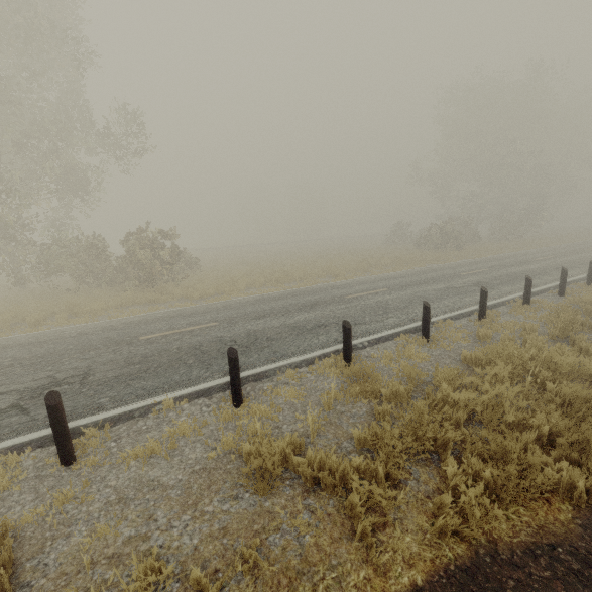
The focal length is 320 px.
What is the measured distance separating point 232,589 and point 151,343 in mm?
6577

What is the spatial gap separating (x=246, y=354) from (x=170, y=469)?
136 inches

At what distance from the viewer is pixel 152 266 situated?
53.7ft

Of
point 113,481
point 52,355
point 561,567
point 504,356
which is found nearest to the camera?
point 561,567

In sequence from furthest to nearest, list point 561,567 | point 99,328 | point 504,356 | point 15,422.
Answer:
point 99,328 → point 504,356 → point 15,422 → point 561,567

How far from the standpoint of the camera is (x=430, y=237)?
29214 mm

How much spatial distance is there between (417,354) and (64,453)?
22.6 ft

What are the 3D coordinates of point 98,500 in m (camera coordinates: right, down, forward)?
(-2.37, 2.46, 3.72)

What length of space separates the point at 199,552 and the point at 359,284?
1304 centimetres

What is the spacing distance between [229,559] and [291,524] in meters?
0.70

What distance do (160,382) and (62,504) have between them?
272cm

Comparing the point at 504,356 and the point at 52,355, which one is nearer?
the point at 504,356

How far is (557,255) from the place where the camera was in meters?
21.4

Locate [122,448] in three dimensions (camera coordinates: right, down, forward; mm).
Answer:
(-2580, 2269, 4650)

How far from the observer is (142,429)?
5.08 metres

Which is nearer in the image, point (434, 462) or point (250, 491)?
point (250, 491)

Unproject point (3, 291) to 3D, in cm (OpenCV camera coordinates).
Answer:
(-1673, -21, 1791)

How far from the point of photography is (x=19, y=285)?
63.6 ft

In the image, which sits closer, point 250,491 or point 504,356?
point 250,491

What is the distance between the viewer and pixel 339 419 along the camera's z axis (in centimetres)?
518

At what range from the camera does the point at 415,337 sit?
28.1 ft

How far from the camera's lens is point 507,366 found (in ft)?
18.0

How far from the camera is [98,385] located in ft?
20.3
